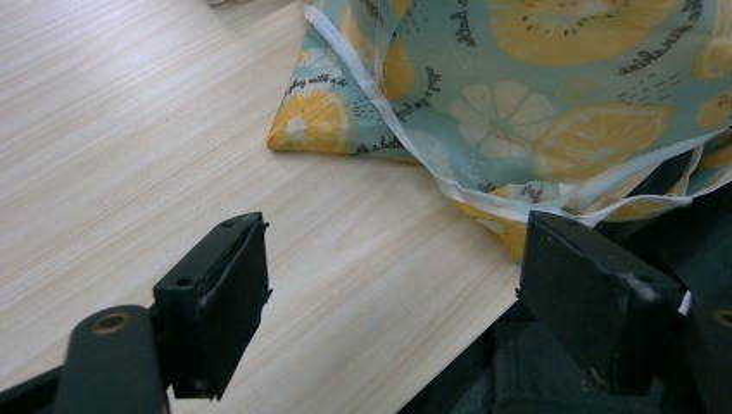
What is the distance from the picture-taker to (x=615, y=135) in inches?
5.63

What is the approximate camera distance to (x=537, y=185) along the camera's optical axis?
16.0cm

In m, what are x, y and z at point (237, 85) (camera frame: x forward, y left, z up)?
(0.213, 0.073, 0.069)

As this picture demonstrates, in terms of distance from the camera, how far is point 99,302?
0.529 ft

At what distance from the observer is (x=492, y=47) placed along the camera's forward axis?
0.13m

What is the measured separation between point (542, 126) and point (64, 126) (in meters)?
0.24

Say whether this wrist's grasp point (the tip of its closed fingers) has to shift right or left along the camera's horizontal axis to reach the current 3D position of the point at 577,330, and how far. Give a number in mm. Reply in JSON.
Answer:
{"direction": "right", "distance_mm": 34}

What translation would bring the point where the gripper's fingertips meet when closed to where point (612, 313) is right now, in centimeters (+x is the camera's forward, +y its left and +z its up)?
(-4.6, -3.5, -1.2)

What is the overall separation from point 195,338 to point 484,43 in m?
0.12

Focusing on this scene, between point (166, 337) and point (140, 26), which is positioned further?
point (140, 26)

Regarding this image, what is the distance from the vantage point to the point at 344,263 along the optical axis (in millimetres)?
168

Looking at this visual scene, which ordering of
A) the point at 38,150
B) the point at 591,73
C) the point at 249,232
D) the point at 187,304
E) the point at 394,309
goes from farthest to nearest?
the point at 38,150 → the point at 394,309 → the point at 591,73 → the point at 249,232 → the point at 187,304

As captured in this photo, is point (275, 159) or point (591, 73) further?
point (275, 159)

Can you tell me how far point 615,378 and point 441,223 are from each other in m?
0.11

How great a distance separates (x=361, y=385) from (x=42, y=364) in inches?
5.12

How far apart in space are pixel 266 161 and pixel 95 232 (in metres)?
0.09

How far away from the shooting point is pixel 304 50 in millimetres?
205

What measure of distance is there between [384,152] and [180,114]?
115mm

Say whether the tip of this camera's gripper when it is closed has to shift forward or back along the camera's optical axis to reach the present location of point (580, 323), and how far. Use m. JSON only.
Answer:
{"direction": "back", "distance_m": 0.037}

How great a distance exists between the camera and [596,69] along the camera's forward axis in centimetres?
12.7

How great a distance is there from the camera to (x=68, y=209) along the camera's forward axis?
7.12 inches

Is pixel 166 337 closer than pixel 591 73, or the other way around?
pixel 166 337

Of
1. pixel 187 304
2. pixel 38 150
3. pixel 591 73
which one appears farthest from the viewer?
pixel 38 150

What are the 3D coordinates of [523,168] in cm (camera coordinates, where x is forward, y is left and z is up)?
(16.0, -6.8, 1.7)

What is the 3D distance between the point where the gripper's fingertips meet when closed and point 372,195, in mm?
69

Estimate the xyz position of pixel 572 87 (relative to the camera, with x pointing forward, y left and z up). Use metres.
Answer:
(0.134, -0.074, 0.043)

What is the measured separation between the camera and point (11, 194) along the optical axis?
18.5cm
